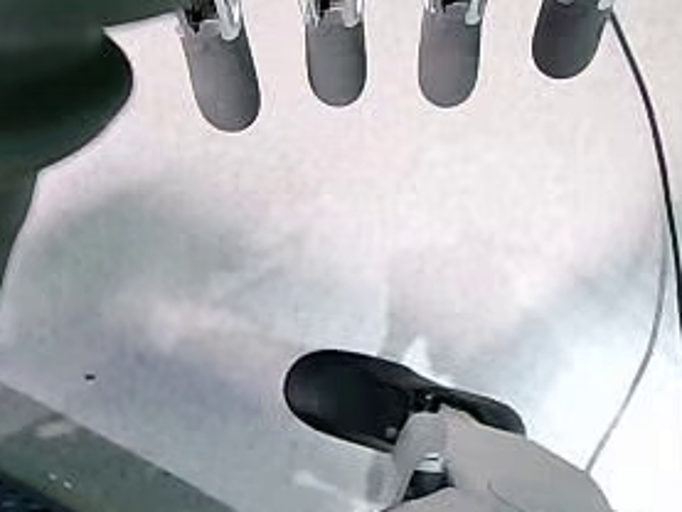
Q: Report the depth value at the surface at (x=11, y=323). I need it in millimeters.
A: 680 millimeters, roughly.
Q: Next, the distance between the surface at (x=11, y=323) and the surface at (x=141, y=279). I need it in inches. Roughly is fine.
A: approx 5 inches
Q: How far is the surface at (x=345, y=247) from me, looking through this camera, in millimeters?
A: Roughly 660 millimeters from the viewpoint.
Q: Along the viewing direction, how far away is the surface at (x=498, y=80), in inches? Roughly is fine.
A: The camera is 26 inches from the surface at (x=498, y=80).
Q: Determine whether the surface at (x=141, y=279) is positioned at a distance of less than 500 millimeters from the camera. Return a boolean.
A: false
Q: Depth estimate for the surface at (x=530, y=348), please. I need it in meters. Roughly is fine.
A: Maybe 0.63 meters.
